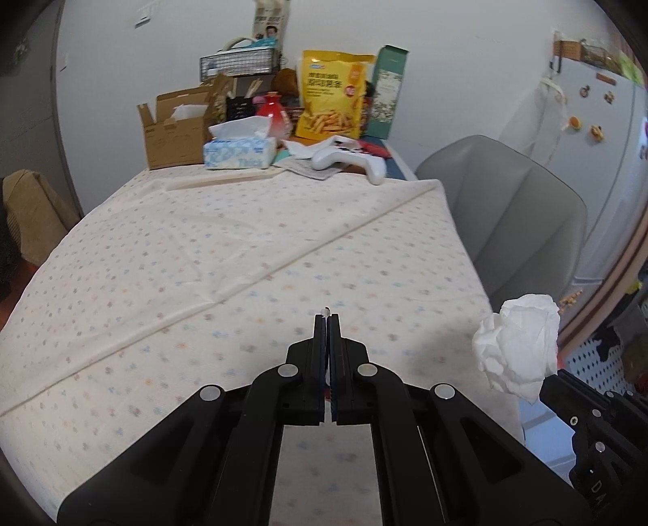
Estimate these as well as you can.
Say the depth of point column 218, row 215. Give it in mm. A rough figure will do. 322 millimeters
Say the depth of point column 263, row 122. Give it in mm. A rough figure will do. 439 millimeters
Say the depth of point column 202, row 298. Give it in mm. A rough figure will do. 231 millimeters
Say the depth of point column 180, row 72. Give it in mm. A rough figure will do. 652 millimeters
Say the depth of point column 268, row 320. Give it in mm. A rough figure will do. 228 millimeters
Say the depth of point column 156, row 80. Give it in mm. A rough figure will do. 654 millimeters
